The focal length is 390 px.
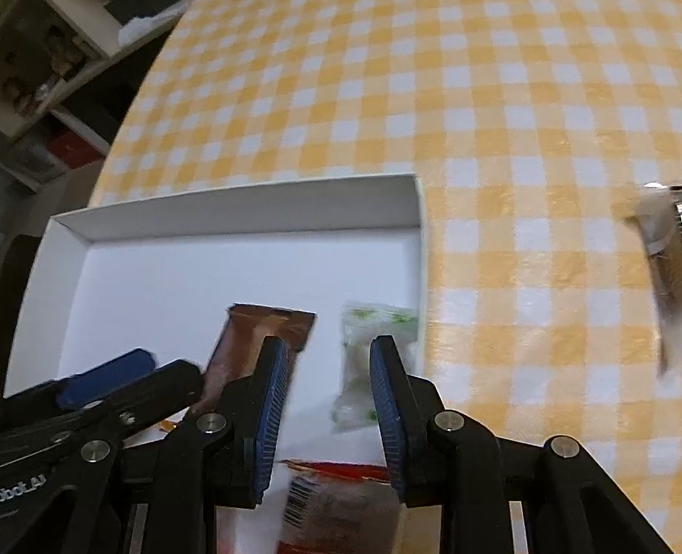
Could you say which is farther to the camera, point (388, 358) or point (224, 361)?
point (224, 361)

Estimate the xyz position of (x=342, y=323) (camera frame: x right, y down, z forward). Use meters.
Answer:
(0.001, 0.025, 0.209)

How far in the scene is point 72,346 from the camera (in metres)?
0.283

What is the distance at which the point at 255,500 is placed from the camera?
6.8 centimetres

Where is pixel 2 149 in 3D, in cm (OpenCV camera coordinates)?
(-122.6, -43.6, 94.4)

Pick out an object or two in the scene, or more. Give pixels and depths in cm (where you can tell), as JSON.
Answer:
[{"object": "white shallow box", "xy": [237, 206], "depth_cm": 22.3}, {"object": "small green-white packet", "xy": [361, 370]}, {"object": "brown snack bar", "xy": [249, 350]}, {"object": "red packet", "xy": [324, 546], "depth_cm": 14.0}]

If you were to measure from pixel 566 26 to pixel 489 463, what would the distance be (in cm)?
29.7

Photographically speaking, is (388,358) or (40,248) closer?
(388,358)

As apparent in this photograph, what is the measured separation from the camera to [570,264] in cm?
17.8

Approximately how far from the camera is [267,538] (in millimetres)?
178

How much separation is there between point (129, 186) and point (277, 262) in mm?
199

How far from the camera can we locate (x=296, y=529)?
14.7 centimetres

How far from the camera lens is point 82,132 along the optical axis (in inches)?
33.03

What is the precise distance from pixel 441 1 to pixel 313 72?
0.129 m

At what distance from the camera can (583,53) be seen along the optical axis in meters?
0.199

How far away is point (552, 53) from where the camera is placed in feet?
0.683

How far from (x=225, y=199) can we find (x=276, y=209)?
31 millimetres

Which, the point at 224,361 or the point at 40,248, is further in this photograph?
the point at 40,248
